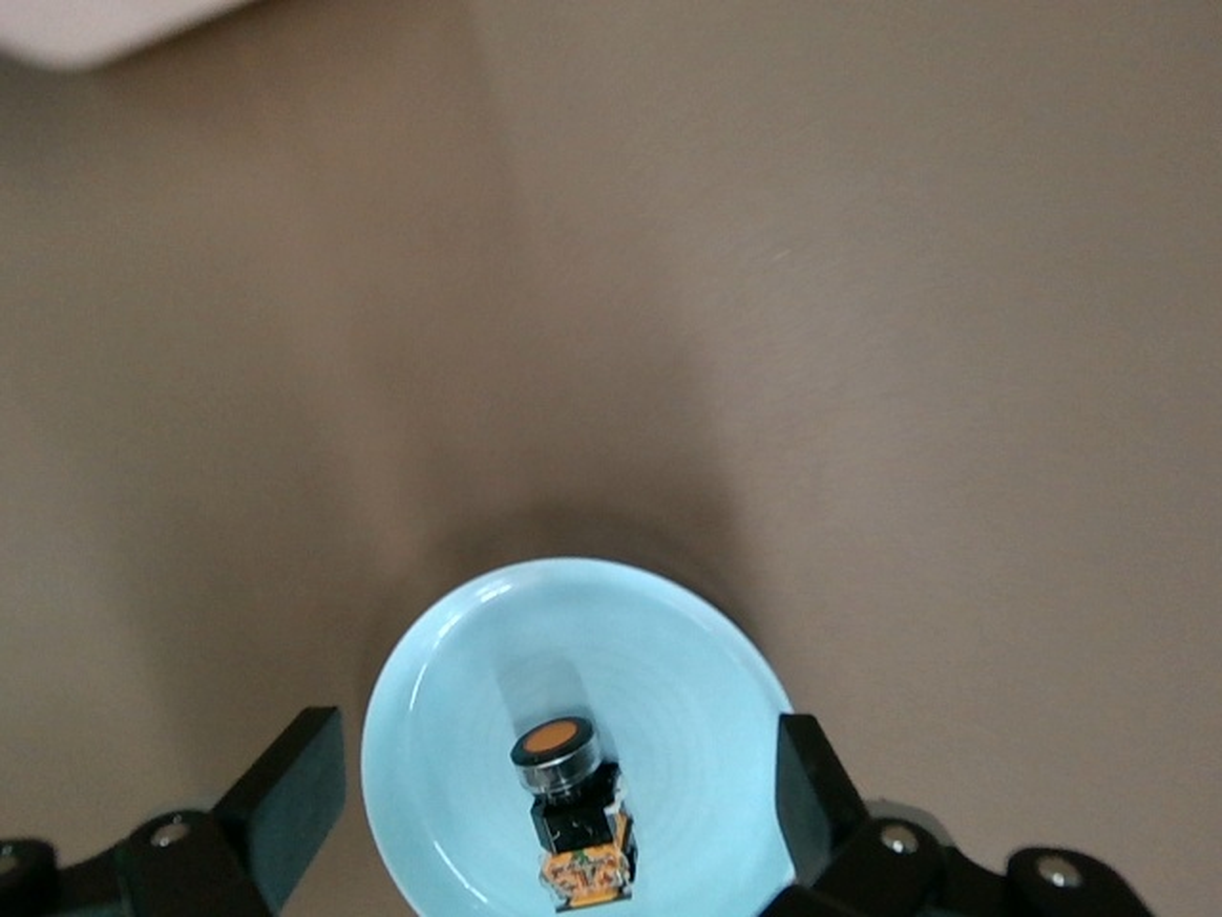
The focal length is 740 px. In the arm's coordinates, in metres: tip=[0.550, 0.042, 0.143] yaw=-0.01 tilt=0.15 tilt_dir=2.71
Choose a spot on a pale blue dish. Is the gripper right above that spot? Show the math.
Pale blue dish: at (438, 709)
Spot straight below the gripper: (632, 591)
Error right in the picture ≈ -0.085 m
Error up in the picture ≈ -0.054 m
Picture right, in the arm's axes = (cos(yaw), sin(yaw)) = (cos(-0.01), sin(-0.01)) = (1.000, -0.010)
Picture up, in the arm's axes = (-sin(yaw), cos(yaw)) = (0.010, 1.000)
Move = error right × picture right + error up × picture up = -0.085 × (1.000, -0.010) + (-0.054) × (0.010, 1.000) = (-0.086, -0.053) m
New position = tip + move = (0.550, 0.042) + (-0.086, -0.053) = (0.464, -0.011) m
Length of the move = √((-0.086)² + (-0.053)²) = 0.101 m
Lined up (within 0.02 m)? 0.101 ≥ 0.02, so no
